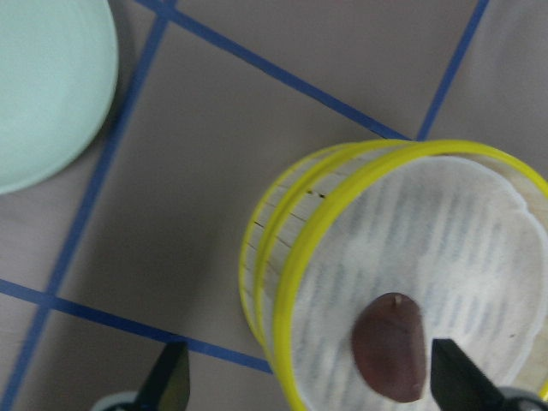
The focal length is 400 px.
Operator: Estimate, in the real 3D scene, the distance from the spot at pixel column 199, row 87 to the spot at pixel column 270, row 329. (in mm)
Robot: About 195 mm
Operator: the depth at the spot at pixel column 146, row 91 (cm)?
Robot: About 30.7 cm
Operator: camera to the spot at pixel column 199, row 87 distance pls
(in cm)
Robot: About 31.7 cm
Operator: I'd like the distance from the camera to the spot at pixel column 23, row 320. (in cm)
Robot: About 30.2 cm
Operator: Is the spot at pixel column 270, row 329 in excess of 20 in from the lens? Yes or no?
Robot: No
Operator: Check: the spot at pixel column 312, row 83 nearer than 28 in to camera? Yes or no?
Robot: Yes
